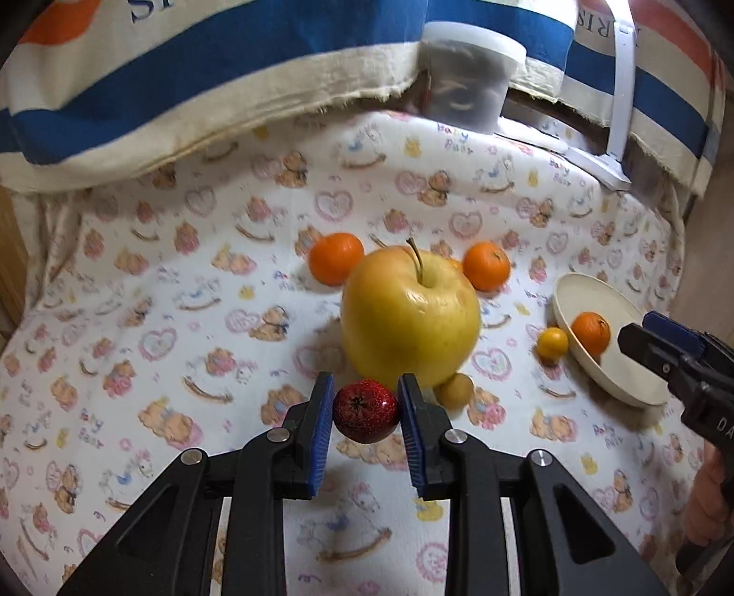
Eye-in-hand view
Q1. which is deeper point [403, 455] or point [334, 415]
A1. Point [403, 455]

Q2. Which lies at a shorter distance from the camera: point [243, 98] or point [449, 159]?
A2. Point [243, 98]

Q3. Camera distance of point [278, 136]? A rough figure will do.
A3. Approximately 0.21 metres

Q4. In the actual world, point [449, 159] is how far from point [403, 455]? A rough figure will do.
A4. Approximately 0.24 metres

Q5. Between point [221, 312] and point [208, 382], which is nearer the lens?
A5. Point [208, 382]

